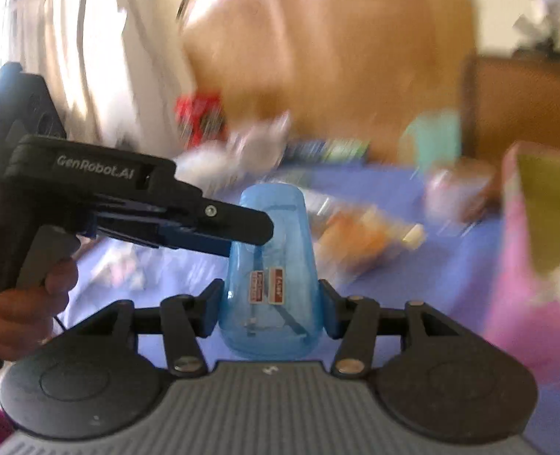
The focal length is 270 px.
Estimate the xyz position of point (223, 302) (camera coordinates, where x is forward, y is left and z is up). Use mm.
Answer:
(116, 25, -33)

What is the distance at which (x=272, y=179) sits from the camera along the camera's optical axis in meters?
0.53

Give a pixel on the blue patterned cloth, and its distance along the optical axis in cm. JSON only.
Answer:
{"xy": [442, 278], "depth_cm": 21.7}

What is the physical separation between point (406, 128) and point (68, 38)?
4.381ft

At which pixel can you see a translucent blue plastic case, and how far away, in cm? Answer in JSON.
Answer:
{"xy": [270, 275], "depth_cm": 12.0}

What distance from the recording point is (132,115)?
773 mm

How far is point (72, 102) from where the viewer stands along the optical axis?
0.88 metres

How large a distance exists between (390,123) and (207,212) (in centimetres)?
51.7

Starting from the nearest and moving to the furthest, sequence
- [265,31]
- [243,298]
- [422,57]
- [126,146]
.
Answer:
[243,298]
[422,57]
[265,31]
[126,146]

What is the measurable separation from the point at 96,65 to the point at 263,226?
1.14 meters

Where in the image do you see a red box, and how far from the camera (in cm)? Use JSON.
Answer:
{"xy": [200, 116], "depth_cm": 56.7}

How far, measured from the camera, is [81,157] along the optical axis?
9.1 centimetres

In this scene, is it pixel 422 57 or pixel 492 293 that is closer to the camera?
pixel 492 293

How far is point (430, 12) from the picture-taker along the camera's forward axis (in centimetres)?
33.4

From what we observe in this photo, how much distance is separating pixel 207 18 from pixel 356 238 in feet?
2.44

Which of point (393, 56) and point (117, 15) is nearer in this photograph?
point (393, 56)

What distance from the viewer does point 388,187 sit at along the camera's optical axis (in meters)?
0.41

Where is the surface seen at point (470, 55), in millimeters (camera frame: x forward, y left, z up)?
(340, -360, 314)

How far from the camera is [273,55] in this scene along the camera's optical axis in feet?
1.88

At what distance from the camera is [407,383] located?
0.162ft
